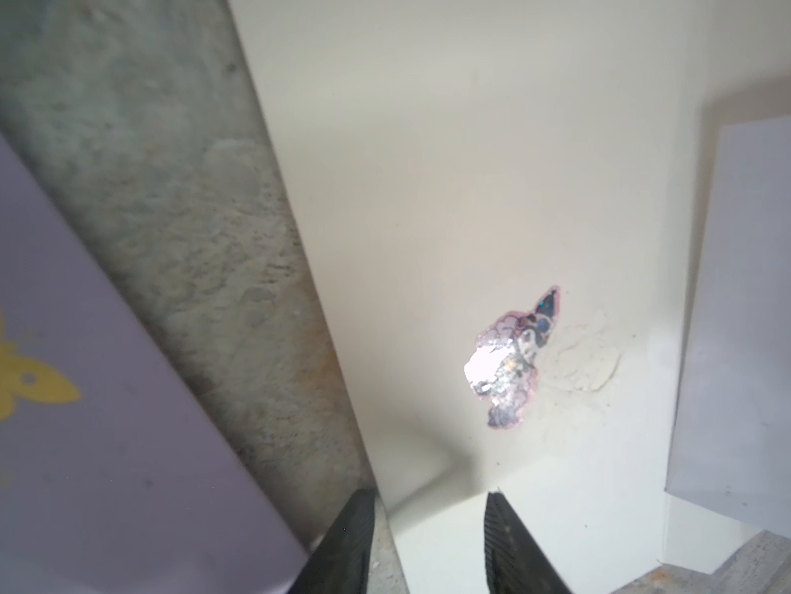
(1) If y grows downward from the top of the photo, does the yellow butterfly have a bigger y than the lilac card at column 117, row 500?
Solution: No.
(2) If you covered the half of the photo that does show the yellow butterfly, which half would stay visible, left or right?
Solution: Right.
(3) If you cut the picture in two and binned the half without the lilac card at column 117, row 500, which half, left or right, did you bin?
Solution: Right.
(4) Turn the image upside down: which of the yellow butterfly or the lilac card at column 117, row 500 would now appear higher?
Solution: The lilac card.
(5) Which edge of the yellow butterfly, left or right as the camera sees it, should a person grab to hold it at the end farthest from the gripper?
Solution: Left.
